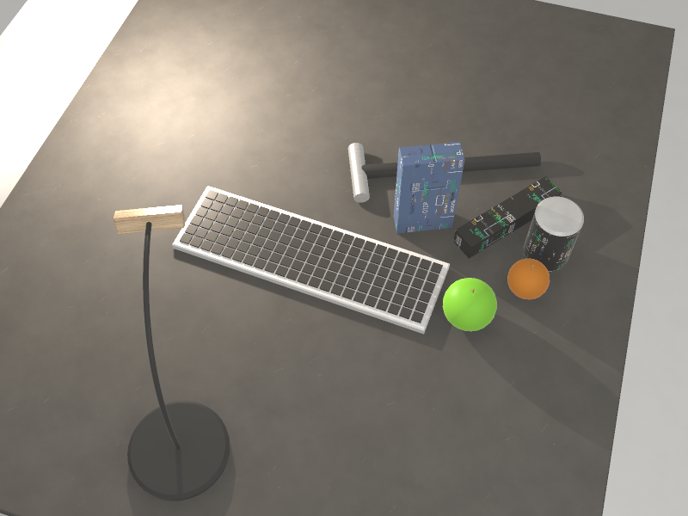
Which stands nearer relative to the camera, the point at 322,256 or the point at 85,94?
the point at 322,256

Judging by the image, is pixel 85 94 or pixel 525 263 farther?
pixel 85 94

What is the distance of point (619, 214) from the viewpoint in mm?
1383

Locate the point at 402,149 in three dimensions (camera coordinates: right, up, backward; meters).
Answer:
(0.087, 0.163, -1.228)

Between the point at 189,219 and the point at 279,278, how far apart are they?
19.1 cm

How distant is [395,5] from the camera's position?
1660 millimetres

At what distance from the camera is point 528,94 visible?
152.9 centimetres

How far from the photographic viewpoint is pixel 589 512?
111.9 cm

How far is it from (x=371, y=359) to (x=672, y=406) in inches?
39.27

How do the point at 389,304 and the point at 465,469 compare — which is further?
the point at 389,304

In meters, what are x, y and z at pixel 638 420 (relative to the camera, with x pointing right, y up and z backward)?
(0.678, -0.375, -1.888)

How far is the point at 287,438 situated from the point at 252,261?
0.970 feet

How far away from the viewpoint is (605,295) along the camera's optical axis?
130.0 centimetres

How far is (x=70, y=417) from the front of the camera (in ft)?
3.924

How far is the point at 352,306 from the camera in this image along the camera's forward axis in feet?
4.193

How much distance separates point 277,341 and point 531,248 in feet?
1.396

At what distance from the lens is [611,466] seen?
1831mm
